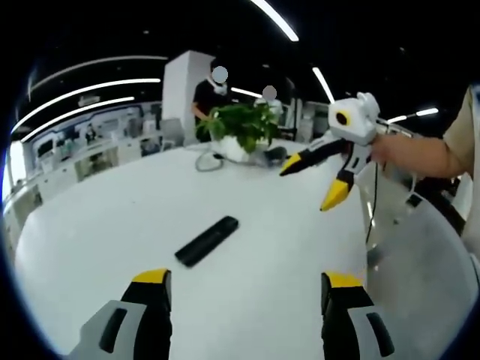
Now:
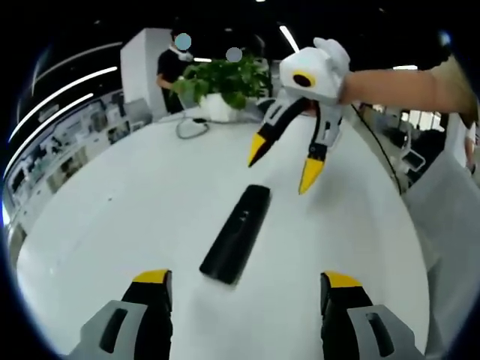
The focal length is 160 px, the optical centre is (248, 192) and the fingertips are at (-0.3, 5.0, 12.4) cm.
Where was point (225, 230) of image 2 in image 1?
[200, 238]
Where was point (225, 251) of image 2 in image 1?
[194, 249]
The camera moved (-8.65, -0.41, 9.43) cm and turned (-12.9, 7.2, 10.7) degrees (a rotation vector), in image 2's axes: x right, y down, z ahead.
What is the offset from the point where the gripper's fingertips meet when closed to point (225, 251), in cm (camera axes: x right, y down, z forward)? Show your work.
Match in image 1: (194, 249)
Lens distortion: too large to triangulate
Depth ≈ 16.3 cm
Right of the camera ≈ -2.4 cm
Down from the camera ≈ 6.3 cm
From the fingertips = (right, down, depth) − fingertips = (-2.4, 6.3, 16.3) − (-0.3, 5.0, 12.4) = (-2.1, 1.3, 3.9) cm
Between the fingers? no
